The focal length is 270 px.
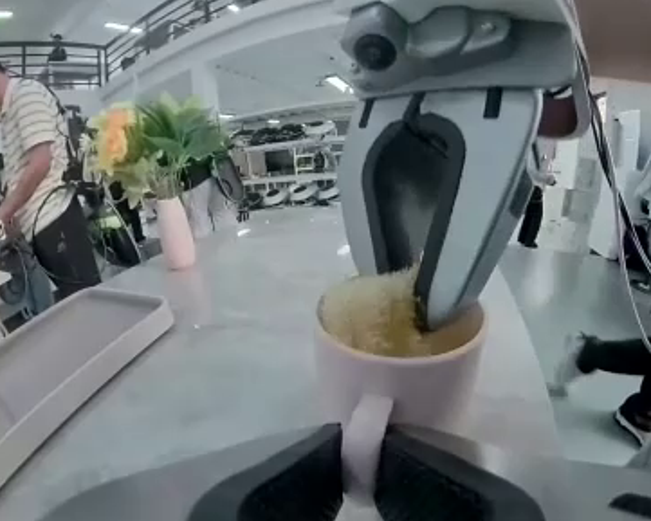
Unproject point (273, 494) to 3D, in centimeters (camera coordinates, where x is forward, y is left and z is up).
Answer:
(5.7, 1.6, -6.2)

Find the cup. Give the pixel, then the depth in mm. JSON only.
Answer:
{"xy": [406, 368], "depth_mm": 84}

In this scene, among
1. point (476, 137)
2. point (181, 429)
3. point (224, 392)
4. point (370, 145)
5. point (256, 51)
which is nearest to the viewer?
point (476, 137)

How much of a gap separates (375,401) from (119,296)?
38.4 centimetres

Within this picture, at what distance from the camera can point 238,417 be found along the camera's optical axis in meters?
0.170

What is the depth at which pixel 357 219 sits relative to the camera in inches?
5.22

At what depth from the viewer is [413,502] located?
6.2cm

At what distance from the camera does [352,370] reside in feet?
0.343

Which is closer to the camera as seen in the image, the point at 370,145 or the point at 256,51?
the point at 370,145

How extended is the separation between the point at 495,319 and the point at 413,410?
21.8 cm

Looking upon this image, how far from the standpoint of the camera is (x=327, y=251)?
50.3 cm

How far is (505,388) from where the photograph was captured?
165mm

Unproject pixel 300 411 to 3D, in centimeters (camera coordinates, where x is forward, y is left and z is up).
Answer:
(17.1, 1.9, -10.4)

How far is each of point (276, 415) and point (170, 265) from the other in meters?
0.413

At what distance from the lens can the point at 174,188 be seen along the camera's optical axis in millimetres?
456

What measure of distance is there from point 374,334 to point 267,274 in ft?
1.096

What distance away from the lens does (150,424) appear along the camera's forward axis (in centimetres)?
16.4

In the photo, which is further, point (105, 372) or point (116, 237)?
point (116, 237)
